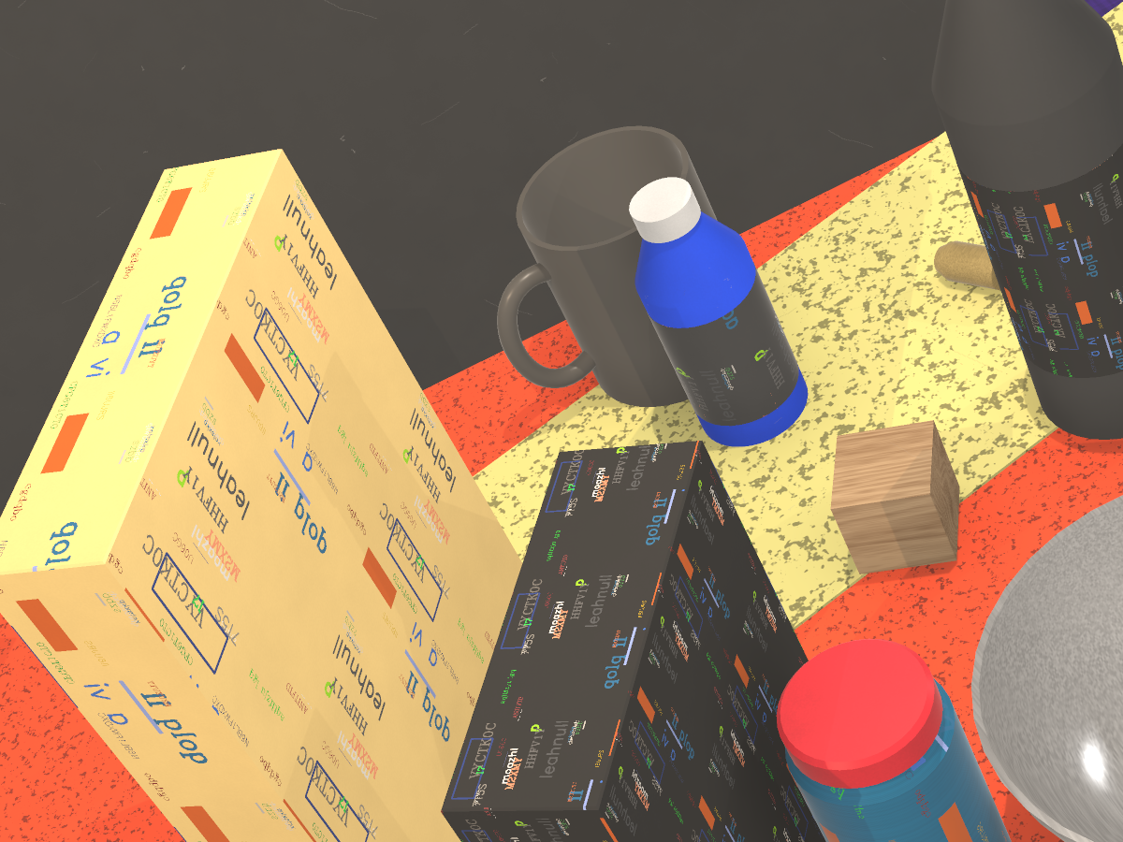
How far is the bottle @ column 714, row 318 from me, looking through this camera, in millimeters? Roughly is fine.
roughly 1117 mm

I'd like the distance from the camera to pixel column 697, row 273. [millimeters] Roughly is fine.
roughly 1107 mm

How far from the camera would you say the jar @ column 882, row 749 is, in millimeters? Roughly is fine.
roughly 848 mm

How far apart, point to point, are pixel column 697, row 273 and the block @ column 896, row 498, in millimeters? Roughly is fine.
roughly 142 mm

